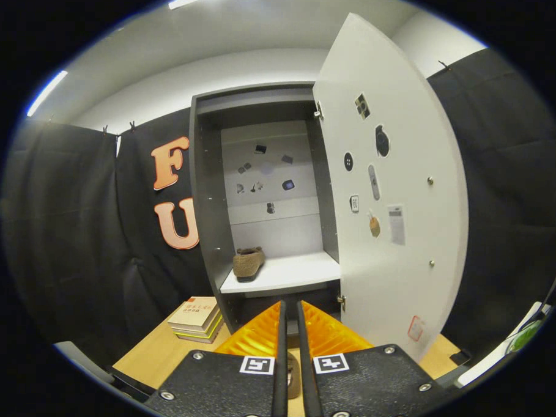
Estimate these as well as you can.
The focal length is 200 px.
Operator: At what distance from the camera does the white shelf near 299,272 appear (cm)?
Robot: 52.6
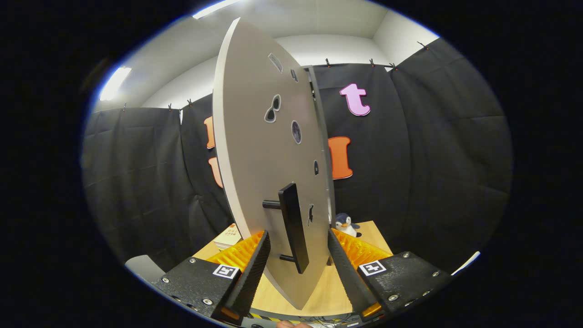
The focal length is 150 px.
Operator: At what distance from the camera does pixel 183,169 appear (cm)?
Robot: 103.0
